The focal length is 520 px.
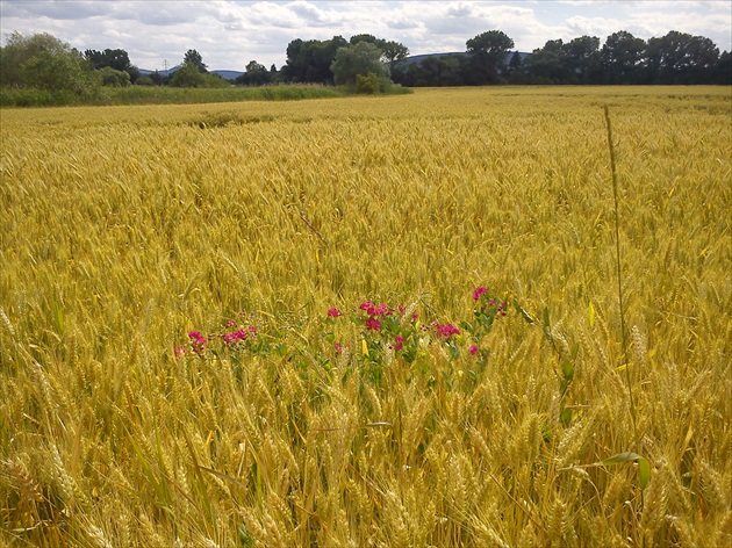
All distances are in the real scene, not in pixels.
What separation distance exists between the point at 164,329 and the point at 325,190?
2.12 m

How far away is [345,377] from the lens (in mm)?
1263

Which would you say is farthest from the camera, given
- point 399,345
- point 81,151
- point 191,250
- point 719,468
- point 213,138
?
point 213,138

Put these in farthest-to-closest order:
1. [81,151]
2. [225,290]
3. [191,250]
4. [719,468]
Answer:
[81,151] > [191,250] > [225,290] > [719,468]

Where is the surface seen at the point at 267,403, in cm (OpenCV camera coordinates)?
(-21, 28, 113)

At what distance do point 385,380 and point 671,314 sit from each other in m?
0.86

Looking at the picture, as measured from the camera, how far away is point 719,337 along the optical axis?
1.28 m

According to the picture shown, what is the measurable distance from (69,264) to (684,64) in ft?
294

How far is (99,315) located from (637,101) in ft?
71.4

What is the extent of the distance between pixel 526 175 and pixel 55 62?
42.8m

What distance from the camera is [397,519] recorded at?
0.66 m

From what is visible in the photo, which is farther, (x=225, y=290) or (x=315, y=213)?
(x=315, y=213)

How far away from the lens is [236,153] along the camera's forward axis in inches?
195

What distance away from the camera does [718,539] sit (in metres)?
0.65

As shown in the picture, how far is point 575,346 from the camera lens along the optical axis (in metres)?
1.31

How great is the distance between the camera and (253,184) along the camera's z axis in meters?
3.51

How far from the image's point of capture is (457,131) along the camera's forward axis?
23.2 feet

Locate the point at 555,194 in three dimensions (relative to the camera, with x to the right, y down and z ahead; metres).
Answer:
(1.24, -0.52, 3.41)

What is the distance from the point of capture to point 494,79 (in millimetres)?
78000

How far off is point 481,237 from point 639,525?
75.7 inches

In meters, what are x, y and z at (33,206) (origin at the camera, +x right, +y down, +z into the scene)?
(-2.01, -0.41, 3.15)

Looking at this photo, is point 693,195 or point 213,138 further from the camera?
point 213,138

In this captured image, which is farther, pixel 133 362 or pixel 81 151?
pixel 81 151
